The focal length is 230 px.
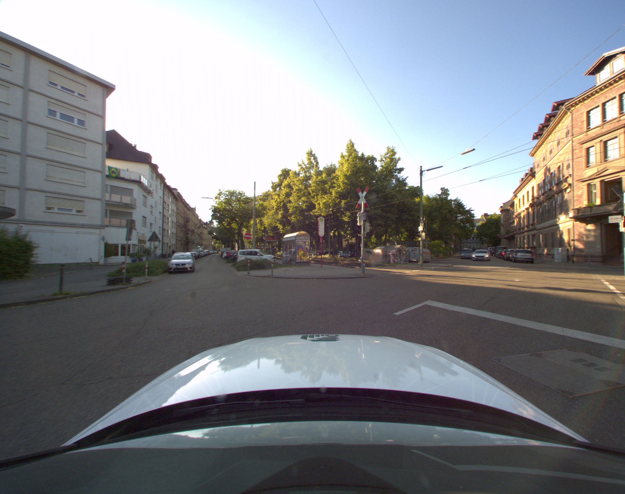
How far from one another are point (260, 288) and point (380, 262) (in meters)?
17.1

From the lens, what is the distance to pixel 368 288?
8.58 metres

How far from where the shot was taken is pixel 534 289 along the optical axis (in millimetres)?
7953

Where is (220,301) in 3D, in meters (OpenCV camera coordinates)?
(-2.72, 1.57, 6.63)

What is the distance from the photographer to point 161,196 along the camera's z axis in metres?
44.9

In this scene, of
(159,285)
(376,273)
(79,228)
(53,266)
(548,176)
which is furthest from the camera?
(548,176)

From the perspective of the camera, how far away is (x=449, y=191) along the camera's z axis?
44.8 metres

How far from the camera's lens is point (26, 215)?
20.5 metres

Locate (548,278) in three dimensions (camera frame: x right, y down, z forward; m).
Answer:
(10.89, 1.55, 11.01)

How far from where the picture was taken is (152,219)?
127 ft

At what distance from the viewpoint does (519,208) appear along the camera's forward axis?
48.2 meters

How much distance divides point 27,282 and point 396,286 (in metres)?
17.3

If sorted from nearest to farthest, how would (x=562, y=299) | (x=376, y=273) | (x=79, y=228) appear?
(x=562, y=299) < (x=376, y=273) < (x=79, y=228)

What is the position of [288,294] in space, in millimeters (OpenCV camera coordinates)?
(-926, 1579, 7663)

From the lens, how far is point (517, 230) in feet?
162

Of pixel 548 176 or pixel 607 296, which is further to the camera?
pixel 548 176

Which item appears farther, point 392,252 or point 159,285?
point 392,252

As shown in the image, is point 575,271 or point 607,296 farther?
point 575,271

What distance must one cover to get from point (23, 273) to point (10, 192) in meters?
13.8

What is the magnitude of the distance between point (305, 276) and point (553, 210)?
3720 centimetres

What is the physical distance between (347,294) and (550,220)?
128ft

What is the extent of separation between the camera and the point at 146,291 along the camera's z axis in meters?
8.99

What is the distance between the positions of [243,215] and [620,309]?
3881 centimetres
